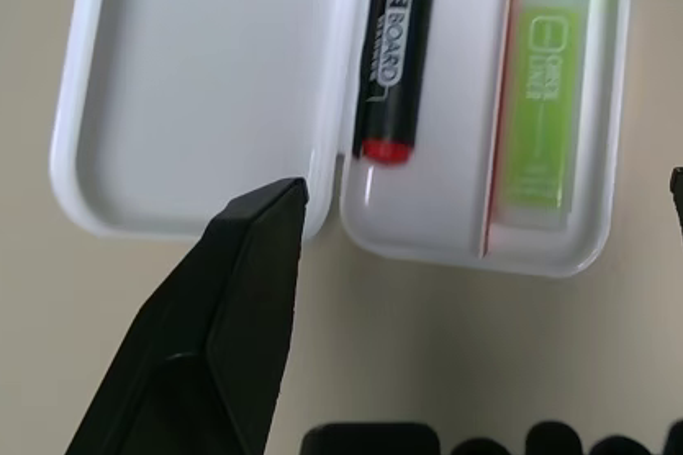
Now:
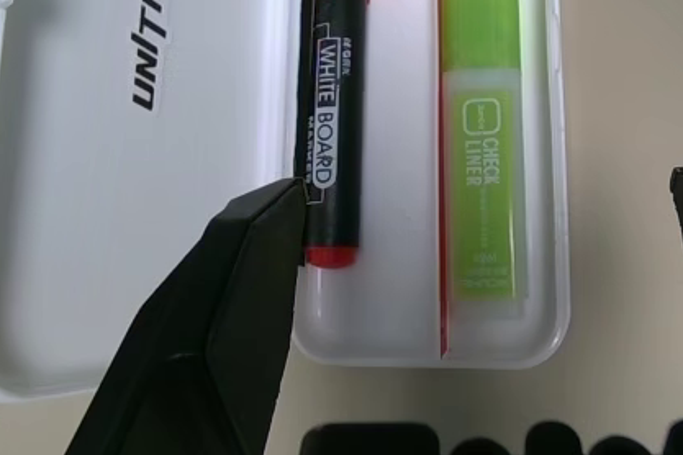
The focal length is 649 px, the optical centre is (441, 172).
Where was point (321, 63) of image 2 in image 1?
out of view
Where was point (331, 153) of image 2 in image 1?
[399, 52]
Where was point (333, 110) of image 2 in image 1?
[404, 12]
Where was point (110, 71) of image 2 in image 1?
out of view
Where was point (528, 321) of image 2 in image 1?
[568, 233]
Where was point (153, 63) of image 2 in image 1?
out of view
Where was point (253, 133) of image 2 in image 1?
[324, 25]
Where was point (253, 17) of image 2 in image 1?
out of view
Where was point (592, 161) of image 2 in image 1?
[647, 90]
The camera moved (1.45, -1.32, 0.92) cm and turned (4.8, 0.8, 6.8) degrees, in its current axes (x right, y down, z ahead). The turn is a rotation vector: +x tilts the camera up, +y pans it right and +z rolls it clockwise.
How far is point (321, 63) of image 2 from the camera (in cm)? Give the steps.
Match in image 1: out of view, so can't triangulate
Estimated depth ~ 21.0 cm
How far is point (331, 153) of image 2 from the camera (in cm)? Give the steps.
Match in image 1: (399, 52)
Lens distortion: small
Corrected for the turn = (399, 52) rotated by (-4.8, -0.8, -6.8) degrees = (380, 114)
Parallax in x = 380 - 331 = 49 px
Pixels from centre = 380 - 441 = -61 px
Depth = (focal length * move right - pixels from centre * move ahead) / parallax = (649 * 1.45 - (-61) * 0.92) / 49 = (941.05 - (-56.12)) / 49 = 997.17 / 49 = 20.4 cm
